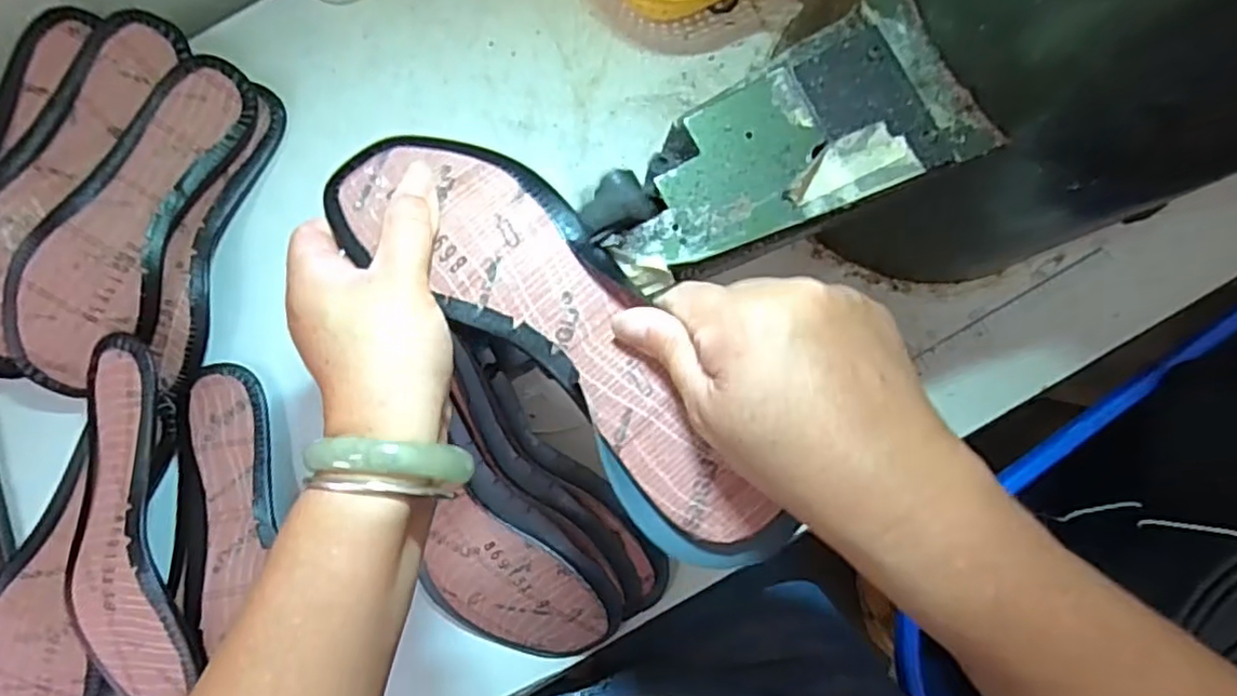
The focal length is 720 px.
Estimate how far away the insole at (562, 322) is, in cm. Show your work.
Endpoints: (368, 147), (790, 539)
Physical size ≈ 24.8 cm
Apparent size = √((790 − 368)² + (539 − 147)²) = 576 px
Depth = focal length × physical size ÷ apparent size = 720 × 24.8 ÷ 576 = 31.0 cm
